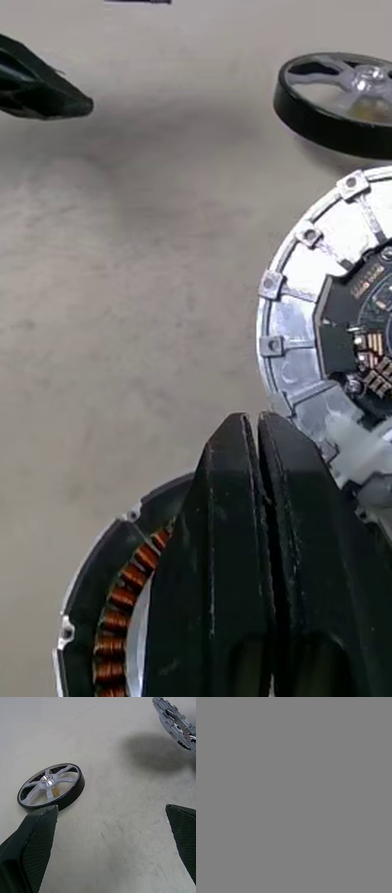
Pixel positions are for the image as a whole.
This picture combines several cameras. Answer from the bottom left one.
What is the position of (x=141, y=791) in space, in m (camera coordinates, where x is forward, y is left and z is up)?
(0.210, -0.056, 0.005)

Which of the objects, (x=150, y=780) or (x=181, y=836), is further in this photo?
(x=150, y=780)

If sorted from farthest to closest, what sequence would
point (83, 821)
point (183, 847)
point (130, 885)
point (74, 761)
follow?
point (74, 761)
point (83, 821)
point (130, 885)
point (183, 847)

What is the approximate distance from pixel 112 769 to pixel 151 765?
0.186 ft

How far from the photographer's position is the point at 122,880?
0.506 ft

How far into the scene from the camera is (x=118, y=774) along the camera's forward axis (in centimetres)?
23.2

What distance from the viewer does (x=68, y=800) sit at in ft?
0.599

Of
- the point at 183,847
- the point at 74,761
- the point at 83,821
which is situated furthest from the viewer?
the point at 74,761

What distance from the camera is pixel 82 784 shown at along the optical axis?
0.196 m

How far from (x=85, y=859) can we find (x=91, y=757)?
6.09 inches

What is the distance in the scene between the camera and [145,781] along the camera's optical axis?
219mm

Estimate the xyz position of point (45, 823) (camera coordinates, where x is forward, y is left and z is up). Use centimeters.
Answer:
(8.2, 2.7, -1.4)

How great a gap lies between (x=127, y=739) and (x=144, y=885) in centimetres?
21.9

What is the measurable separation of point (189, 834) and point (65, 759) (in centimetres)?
21.8

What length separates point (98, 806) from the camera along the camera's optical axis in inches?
8.02

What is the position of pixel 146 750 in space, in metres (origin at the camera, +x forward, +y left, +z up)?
(0.255, -0.076, 0.070)

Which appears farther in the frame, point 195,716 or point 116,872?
point 195,716

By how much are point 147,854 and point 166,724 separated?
0.139 meters

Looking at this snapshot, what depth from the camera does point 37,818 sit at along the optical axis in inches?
2.92

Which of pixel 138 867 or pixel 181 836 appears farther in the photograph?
pixel 138 867

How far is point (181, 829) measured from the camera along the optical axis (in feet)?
0.286

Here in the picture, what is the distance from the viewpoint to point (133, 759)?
0.805 ft

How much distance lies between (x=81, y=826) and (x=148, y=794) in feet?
0.310
